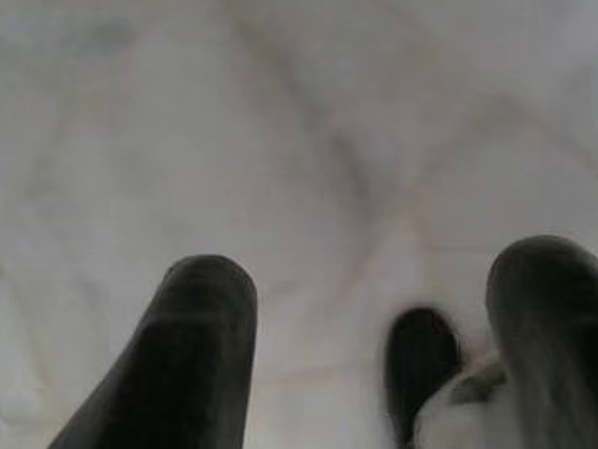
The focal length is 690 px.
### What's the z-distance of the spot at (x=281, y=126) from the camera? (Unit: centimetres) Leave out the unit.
65.0

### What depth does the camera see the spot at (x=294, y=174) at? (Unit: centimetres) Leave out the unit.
64.7

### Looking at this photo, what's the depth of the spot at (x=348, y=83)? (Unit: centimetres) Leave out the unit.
64.7

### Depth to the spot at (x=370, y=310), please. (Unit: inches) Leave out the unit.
24.9

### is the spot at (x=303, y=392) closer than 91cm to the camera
yes

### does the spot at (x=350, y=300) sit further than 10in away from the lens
yes

